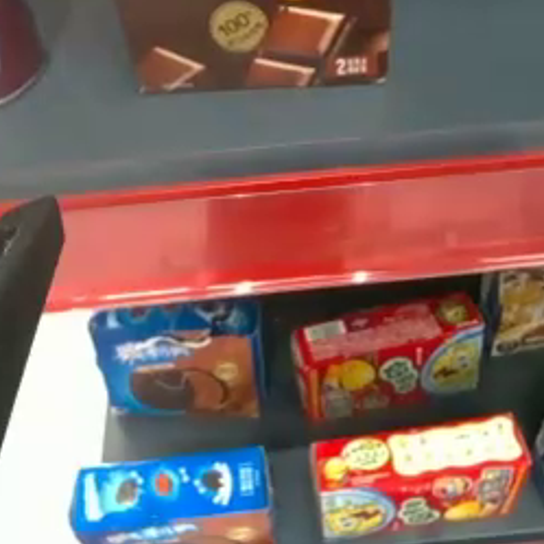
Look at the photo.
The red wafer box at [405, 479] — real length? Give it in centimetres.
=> I'd say 14.1 cm.
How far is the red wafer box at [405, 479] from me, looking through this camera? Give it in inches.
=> Around 18.3 in.
